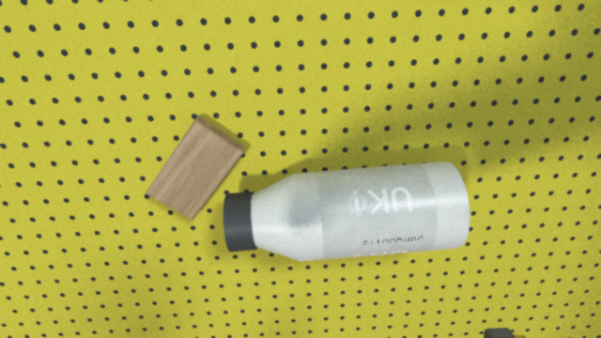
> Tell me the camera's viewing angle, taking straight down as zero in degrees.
24
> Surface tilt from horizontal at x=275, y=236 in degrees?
23
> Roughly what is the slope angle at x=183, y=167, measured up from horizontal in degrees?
0
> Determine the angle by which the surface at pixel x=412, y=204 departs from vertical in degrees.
55
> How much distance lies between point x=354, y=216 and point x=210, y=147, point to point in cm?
8
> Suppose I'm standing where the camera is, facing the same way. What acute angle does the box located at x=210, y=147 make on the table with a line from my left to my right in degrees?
52
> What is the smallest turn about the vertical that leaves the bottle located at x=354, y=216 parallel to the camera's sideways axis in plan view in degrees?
4
